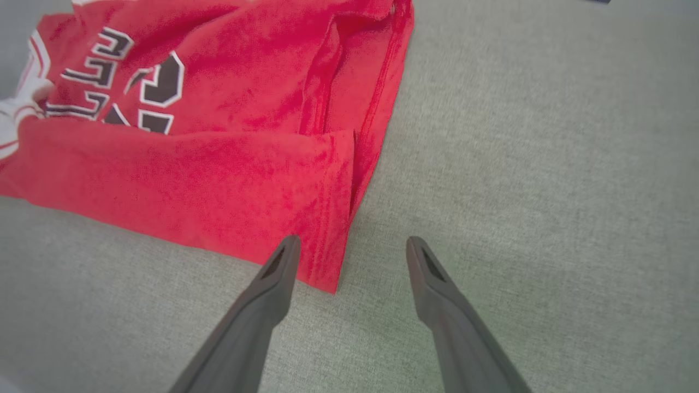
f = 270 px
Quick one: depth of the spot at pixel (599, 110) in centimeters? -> 18.2cm
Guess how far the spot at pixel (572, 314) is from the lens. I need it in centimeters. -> 15.1cm
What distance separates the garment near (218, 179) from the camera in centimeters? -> 18.6cm
